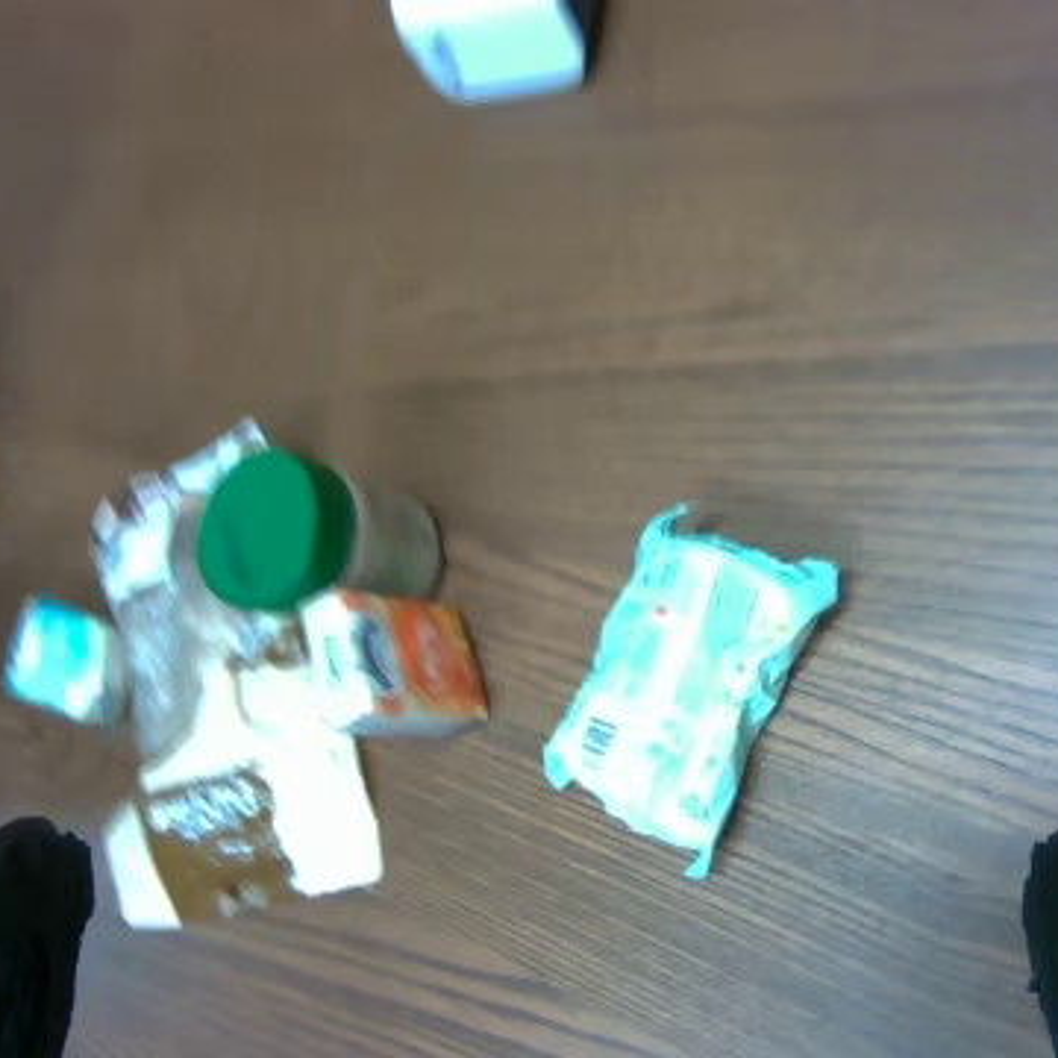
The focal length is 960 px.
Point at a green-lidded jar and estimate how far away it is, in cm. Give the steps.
Position in the image: (304, 530)
Edges: (198, 530), (436, 530)
Apparent size = 436 − 198 = 238 px
Actual size ≈ 9.9 cm
Depth = focal length × actual size ÷ apparent size = 960 × 9.9 ÷ 238 = 39.9 cm
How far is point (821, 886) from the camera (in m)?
0.329
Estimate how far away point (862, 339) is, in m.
0.364
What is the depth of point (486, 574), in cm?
42.4
